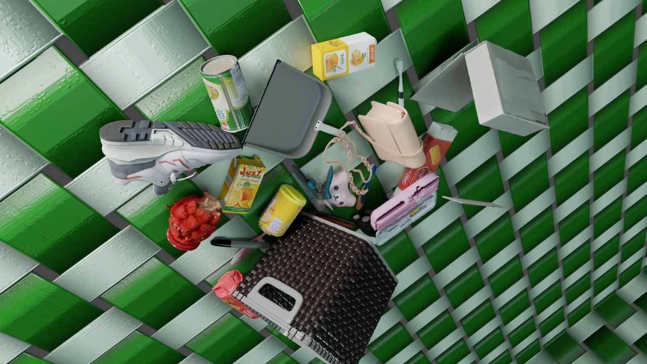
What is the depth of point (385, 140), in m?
0.950
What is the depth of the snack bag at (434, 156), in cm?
117.2
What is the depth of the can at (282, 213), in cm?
102.4
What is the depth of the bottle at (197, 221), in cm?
91.7
